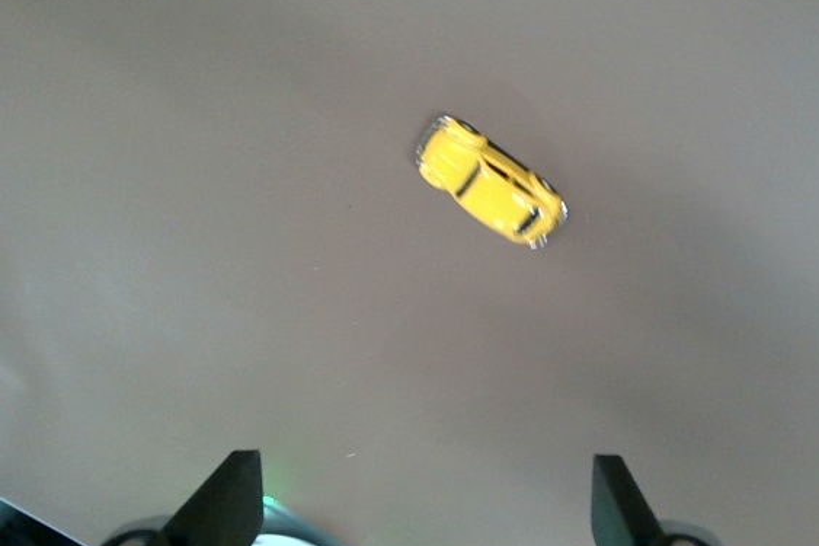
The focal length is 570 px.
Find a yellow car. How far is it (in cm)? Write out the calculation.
Pixel: (505, 194)
Endpoints: (469, 211), (510, 156)
Apparent span = √((510 - 469)² + (211 - 156)²) = 69 px
Actual span ≈ 4.8 cm
Distance = focal length × actual span / apparent span = 570 × 4.8 / 69 = 39.7 cm
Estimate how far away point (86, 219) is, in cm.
47.4
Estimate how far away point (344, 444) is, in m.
0.541
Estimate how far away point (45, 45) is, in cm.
41.2
